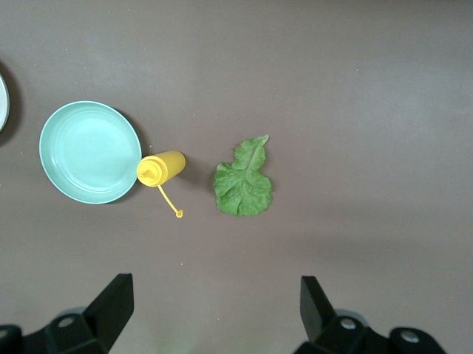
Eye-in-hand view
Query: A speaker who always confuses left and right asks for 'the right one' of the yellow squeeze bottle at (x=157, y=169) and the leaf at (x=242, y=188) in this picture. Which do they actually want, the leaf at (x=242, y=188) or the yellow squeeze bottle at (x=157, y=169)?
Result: The yellow squeeze bottle
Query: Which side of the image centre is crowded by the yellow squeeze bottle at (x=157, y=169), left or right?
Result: Left
